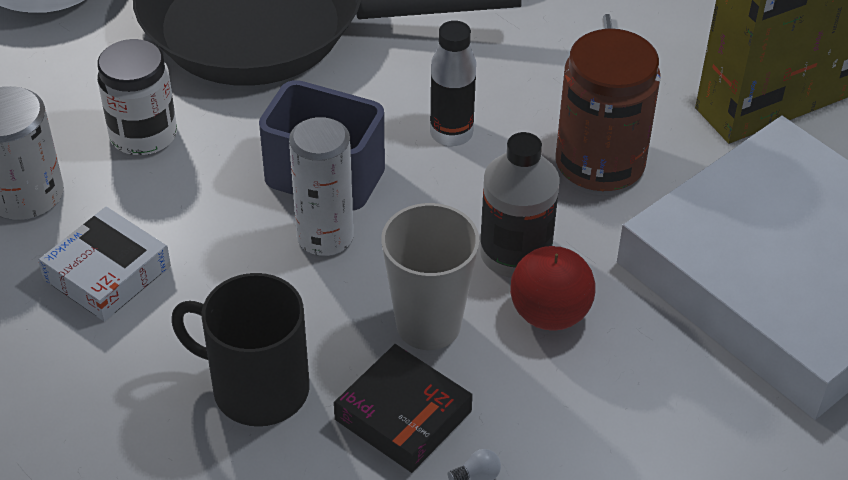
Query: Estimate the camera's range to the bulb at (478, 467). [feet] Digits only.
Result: 4.0
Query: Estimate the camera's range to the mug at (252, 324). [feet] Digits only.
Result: 4.3
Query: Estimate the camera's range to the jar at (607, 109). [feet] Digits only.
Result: 4.5
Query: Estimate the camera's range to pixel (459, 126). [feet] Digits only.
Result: 4.9
